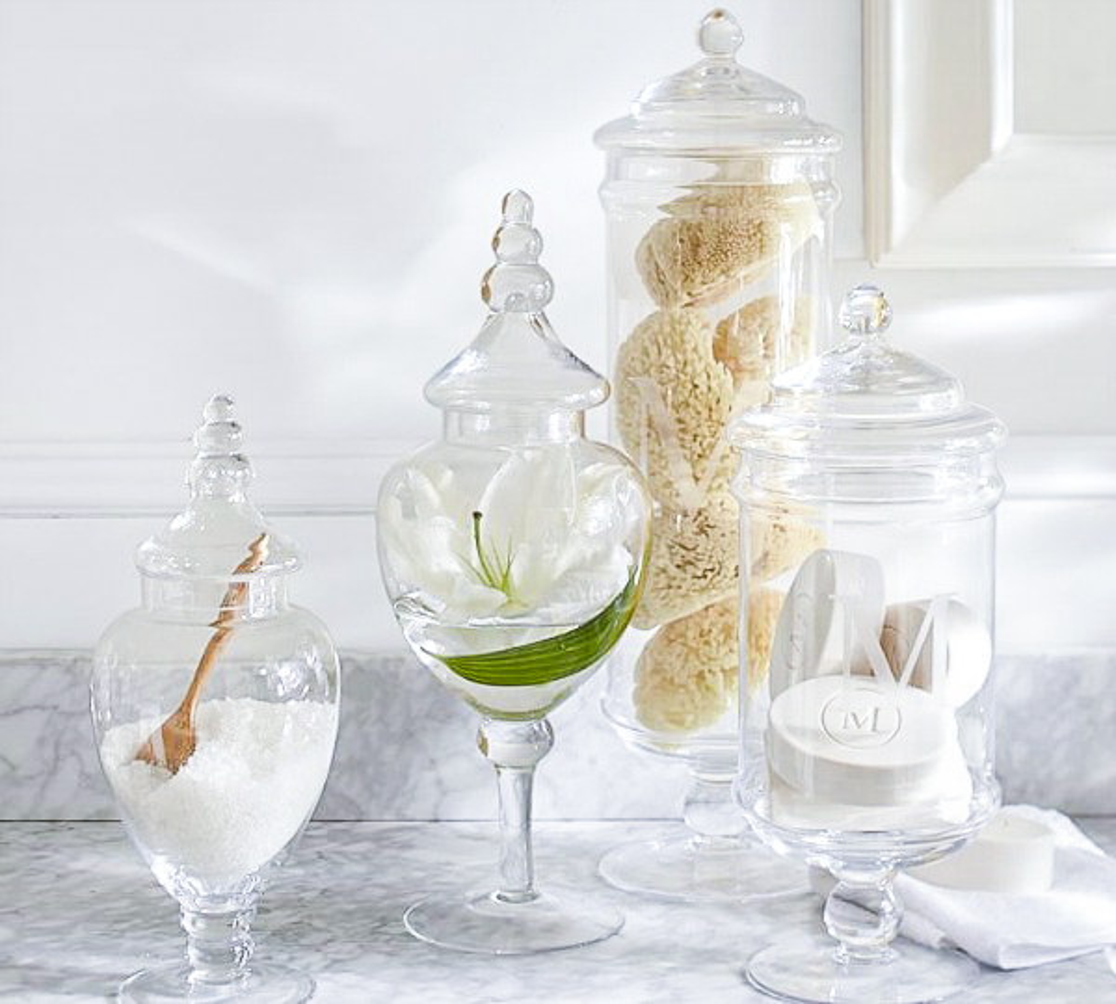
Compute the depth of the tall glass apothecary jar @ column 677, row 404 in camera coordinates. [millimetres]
approx. 1431 millimetres
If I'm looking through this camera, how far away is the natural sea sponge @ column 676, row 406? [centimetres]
approx. 143.2 centimetres
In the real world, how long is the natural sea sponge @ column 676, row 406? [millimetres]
approx. 97 millimetres
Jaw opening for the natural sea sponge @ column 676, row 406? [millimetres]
approx. 57 millimetres
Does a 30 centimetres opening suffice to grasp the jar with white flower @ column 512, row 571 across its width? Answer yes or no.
yes
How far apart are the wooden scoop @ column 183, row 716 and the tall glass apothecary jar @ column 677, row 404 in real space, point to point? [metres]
approx. 0.296 metres
